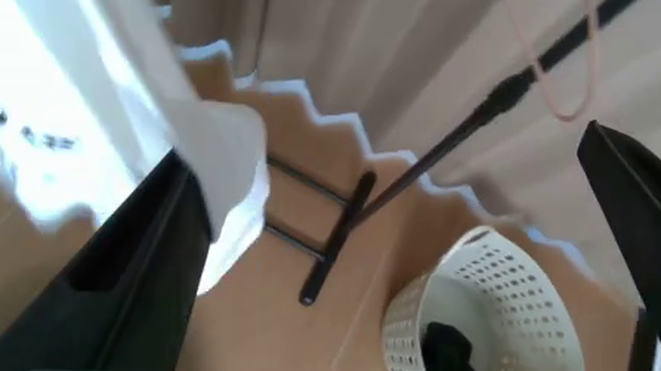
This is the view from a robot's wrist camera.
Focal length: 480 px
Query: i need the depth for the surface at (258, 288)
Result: 123 centimetres
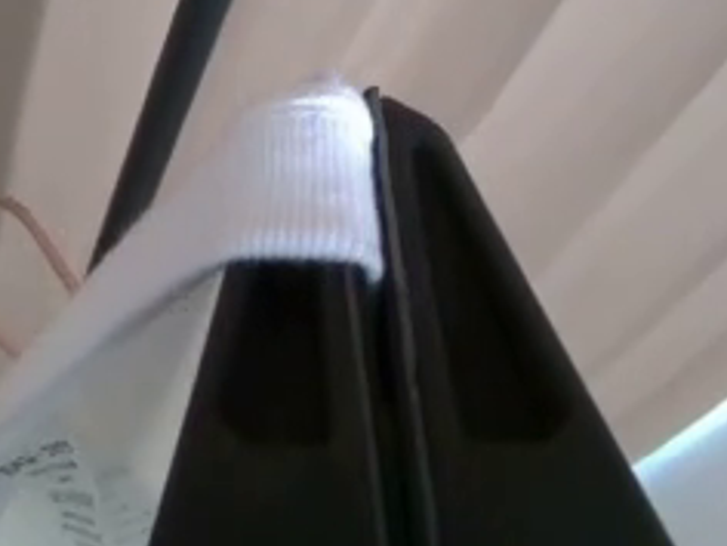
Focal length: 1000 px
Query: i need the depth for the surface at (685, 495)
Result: 152 centimetres
